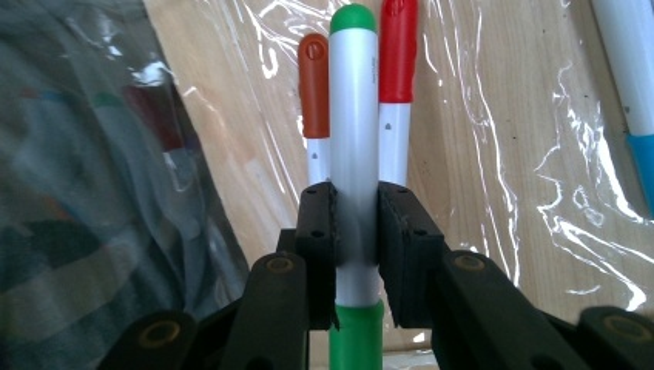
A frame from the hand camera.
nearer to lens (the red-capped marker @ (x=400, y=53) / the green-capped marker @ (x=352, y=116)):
green-capped marker
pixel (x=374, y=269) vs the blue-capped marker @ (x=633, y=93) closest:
pixel (x=374, y=269)
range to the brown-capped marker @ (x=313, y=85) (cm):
15.5
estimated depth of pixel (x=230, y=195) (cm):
19.7
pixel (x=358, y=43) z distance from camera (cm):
9.7
